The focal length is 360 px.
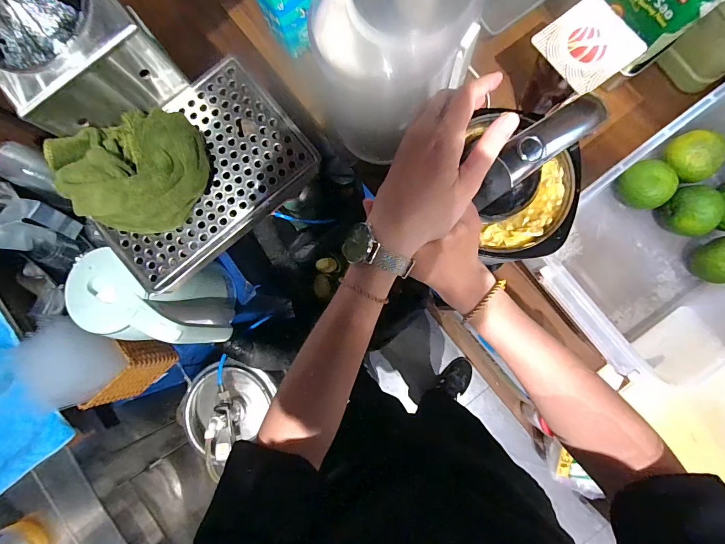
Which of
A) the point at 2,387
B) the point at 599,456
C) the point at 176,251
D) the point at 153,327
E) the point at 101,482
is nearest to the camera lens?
the point at 599,456

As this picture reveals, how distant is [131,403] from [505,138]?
0.925 metres

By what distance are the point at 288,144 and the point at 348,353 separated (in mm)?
237

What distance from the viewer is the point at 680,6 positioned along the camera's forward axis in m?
0.453

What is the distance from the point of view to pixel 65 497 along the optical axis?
0.621 m

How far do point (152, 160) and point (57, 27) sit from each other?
11.9 centimetres

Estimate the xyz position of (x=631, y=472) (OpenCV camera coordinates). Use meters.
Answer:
(0.205, 0.152, 0.274)

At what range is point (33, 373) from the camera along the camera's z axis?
1.935 ft

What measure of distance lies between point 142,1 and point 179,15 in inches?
2.73

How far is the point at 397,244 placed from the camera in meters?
0.264

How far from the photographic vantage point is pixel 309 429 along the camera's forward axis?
0.300m

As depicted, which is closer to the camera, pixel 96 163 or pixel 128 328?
pixel 96 163

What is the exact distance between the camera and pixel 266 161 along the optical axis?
0.393 meters

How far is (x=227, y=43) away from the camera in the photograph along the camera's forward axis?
728 millimetres

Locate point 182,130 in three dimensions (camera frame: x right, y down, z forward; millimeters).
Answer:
(-176, -138, 352)

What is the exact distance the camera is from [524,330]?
0.318m

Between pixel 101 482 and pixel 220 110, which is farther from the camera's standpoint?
pixel 101 482

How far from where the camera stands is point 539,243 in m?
0.381

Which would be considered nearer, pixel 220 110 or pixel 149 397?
pixel 220 110

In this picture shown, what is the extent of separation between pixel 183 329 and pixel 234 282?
9.79 inches

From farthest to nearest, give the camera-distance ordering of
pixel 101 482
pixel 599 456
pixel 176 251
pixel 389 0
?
1. pixel 101 482
2. pixel 389 0
3. pixel 176 251
4. pixel 599 456

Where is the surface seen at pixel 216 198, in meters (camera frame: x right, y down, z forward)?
(-0.158, -0.080, 0.391)

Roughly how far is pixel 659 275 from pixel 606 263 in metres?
0.081
